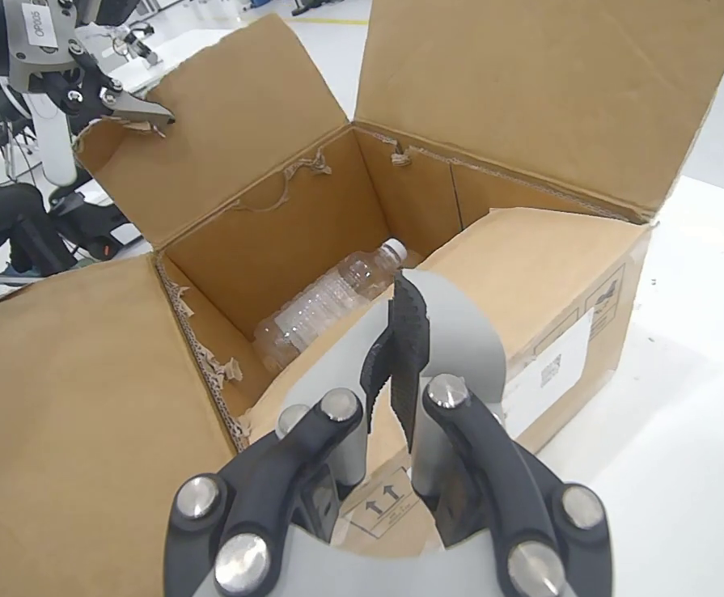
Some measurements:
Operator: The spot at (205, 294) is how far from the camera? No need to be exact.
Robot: I'd estimate 0.40 metres.
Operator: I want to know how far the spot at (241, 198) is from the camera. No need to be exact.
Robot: It's roughly 0.38 metres from the lens.
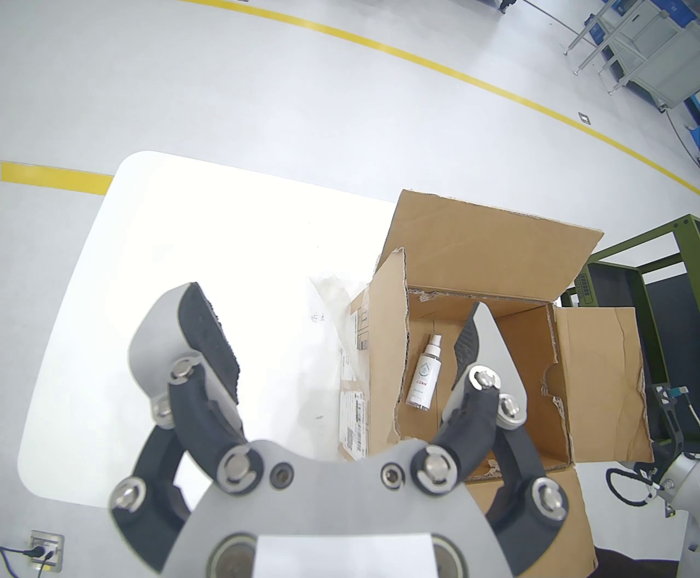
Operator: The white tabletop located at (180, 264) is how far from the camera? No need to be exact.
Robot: I'd estimate 0.45 metres.
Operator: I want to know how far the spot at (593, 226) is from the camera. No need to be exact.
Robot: It's roughly 1.70 metres from the lens.
